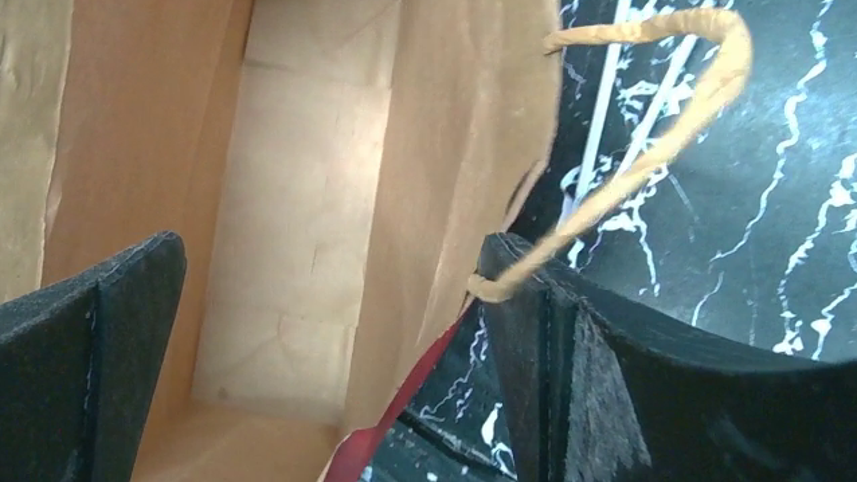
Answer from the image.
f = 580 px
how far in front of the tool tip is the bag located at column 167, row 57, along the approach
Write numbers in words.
fourteen centimetres
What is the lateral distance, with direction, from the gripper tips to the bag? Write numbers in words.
eight centimetres left
